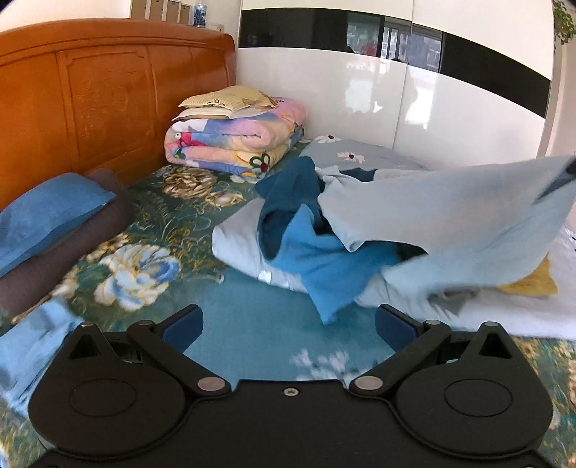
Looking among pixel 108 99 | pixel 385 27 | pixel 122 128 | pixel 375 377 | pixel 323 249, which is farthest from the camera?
pixel 385 27

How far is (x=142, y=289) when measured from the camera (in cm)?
45.6

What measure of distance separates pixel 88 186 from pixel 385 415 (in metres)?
0.69

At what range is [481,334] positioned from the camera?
7.6cm

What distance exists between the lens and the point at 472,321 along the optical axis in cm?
40.8

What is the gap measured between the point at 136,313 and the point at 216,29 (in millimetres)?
1594

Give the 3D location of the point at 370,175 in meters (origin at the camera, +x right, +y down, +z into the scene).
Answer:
(0.186, -0.155, 0.613)

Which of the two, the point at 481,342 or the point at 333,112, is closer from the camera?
the point at 481,342

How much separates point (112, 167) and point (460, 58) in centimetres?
184.0

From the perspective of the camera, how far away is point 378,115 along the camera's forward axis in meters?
1.44

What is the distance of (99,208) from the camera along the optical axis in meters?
0.51

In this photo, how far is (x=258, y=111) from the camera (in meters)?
1.00

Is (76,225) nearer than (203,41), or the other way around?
(76,225)

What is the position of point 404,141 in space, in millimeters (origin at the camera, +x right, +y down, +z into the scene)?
(686, -606, 1477)

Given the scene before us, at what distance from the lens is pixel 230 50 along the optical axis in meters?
1.21

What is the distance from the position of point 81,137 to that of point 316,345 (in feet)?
2.66

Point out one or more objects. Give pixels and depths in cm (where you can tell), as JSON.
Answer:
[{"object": "orange headboard", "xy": [107, 90], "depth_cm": 59.2}, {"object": "brown roll", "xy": [66, 259], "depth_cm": 43.3}, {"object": "pale blue garment", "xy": [450, 215]}, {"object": "flowered bedspread", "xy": [136, 274], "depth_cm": 48.6}]

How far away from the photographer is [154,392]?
0.168ft
